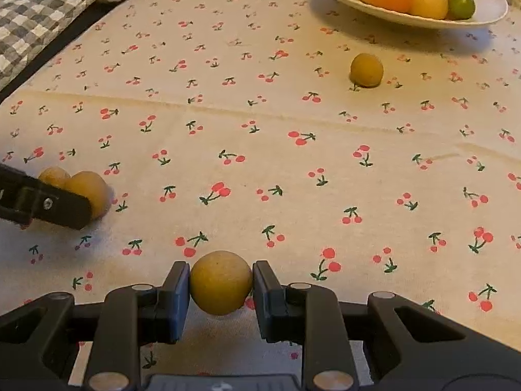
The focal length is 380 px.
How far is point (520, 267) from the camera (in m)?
0.152
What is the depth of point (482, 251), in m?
0.163
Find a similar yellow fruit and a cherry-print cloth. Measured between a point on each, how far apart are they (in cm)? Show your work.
Similar yellow fruit: at (221, 274), depth ≈ 13.2 cm
Cherry-print cloth: at (472, 187), depth ≈ 19.1 cm
Offset across the image ≈ 15.2 cm
Depth offset = 19.1 − 13.2 = 5.9 cm
Straight-line distance = √(offset across the image² + depth offset²) = √(15.2² + 5.9²) = 16.3 cm
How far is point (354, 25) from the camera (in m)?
0.335
